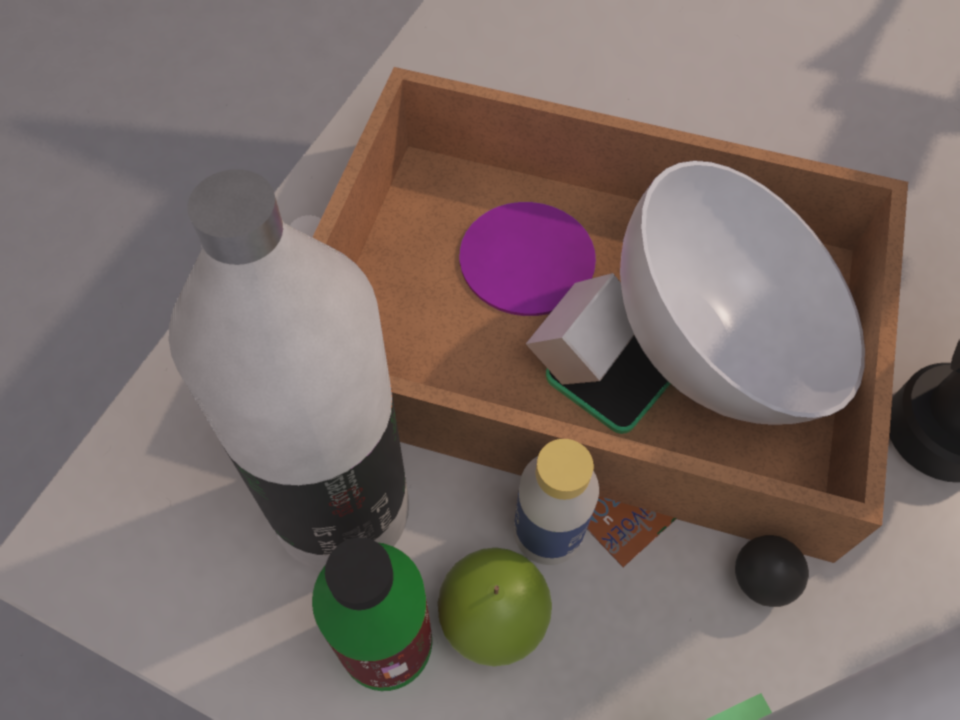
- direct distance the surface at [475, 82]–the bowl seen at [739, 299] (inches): 11.9
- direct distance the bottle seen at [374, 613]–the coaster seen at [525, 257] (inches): 13.1
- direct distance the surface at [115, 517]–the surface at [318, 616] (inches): 8.4
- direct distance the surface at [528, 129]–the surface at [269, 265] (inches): 15.5
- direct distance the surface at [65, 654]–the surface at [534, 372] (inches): 38.7
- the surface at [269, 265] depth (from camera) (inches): 12.6
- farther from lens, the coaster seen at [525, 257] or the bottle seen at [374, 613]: coaster
